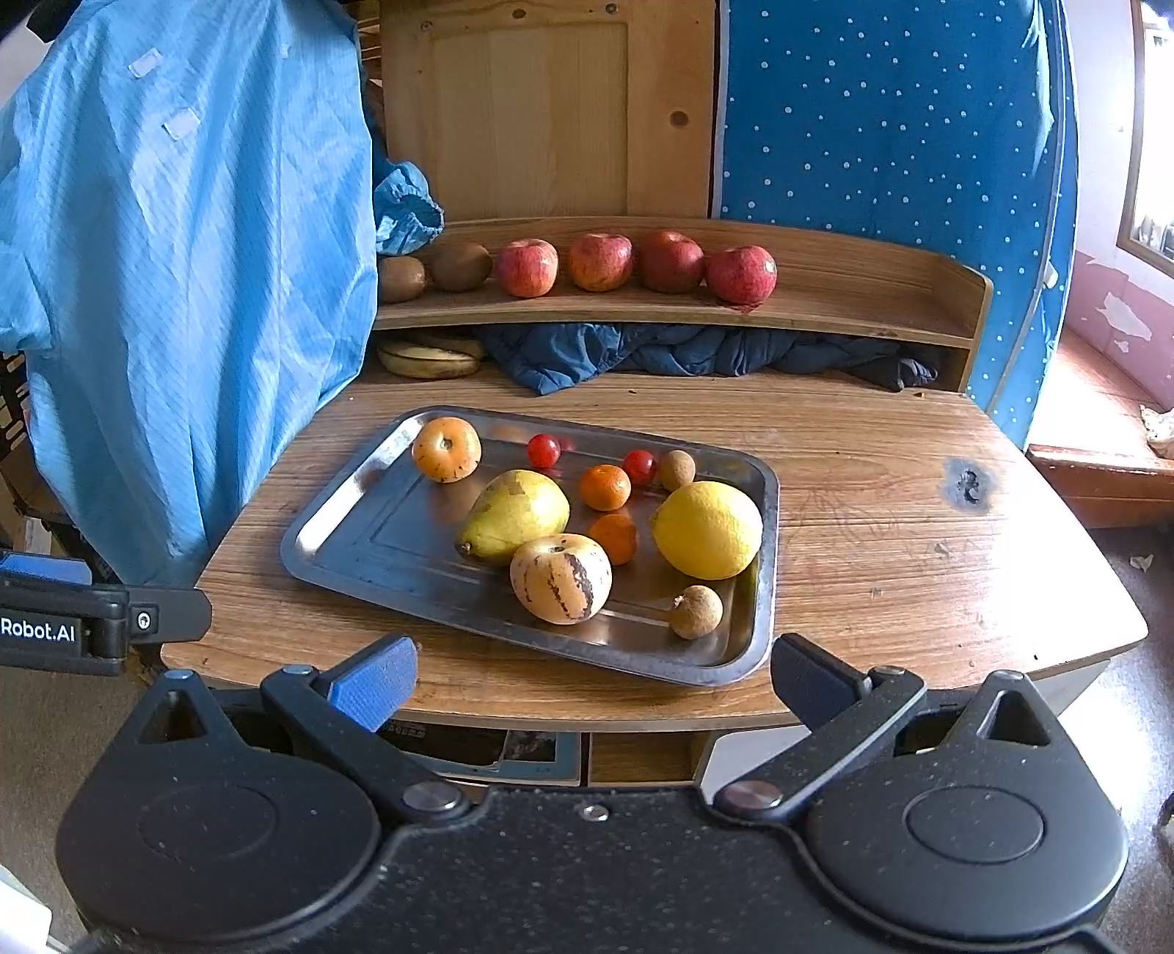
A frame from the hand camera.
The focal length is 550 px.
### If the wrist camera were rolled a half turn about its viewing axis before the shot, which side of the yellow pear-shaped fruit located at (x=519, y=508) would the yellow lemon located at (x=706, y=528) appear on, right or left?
left

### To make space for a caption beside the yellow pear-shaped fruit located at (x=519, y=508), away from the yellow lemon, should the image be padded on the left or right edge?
left

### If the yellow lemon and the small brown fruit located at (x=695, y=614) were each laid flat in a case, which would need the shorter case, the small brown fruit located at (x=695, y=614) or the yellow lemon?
the small brown fruit

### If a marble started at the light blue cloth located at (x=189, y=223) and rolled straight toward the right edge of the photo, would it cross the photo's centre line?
yes

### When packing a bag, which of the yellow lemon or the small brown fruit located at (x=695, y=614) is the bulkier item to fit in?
the yellow lemon

